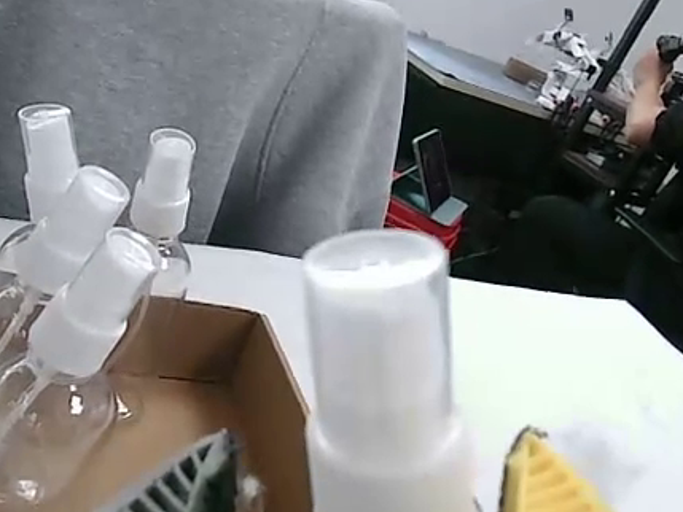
Query: Determine the distance from the spot at (86, 135) to the spot at (301, 143).
a. 0.102 m
b. 0.165 m
Result: b. 0.165 m
Query: What distance separates the spot at (140, 51) from the camera?
a. 0.471 m
b. 2.187 m
c. 0.218 m
d. 1.014 m
Result: a. 0.471 m
Query: Of the two, the spot at (545, 27) and the spot at (301, 143), which is closest to the camera?
a. the spot at (545, 27)
b. the spot at (301, 143)
Result: b. the spot at (301, 143)
Query: I'd like the distance from the camera to the spot at (561, 439).
a. 0.461 m
b. 0.674 m
Result: a. 0.461 m
